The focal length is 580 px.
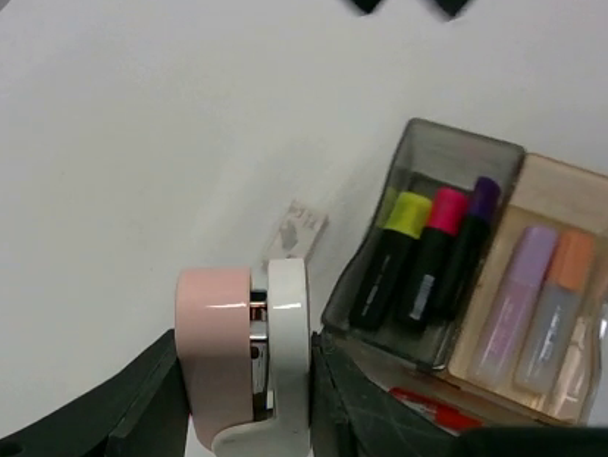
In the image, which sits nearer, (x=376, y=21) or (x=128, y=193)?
(x=128, y=193)

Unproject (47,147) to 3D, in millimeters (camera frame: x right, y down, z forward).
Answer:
(-223, -70, 495)

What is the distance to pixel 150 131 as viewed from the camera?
19.46 inches

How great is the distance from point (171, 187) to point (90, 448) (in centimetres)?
41.4

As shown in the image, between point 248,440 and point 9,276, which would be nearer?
point 248,440

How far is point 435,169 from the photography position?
44.7 cm

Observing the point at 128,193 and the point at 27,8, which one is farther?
the point at 27,8

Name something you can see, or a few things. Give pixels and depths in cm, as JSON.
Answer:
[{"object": "amber tray", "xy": [604, 182], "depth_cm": 37.9}, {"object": "grey tray", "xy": [466, 143], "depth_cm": 40.2}]

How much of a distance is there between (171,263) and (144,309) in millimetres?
41

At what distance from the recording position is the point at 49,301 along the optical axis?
440 mm

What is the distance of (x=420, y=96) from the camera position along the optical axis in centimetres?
48.8

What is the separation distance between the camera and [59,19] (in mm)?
551

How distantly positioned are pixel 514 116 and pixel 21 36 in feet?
1.485

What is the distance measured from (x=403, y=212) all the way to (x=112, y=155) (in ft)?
0.814

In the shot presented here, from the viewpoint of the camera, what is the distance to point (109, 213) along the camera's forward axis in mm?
466

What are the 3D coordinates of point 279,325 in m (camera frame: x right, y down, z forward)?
(-0.005, 0.020, 0.118)

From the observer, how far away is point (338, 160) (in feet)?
1.541

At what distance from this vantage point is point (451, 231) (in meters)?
0.415
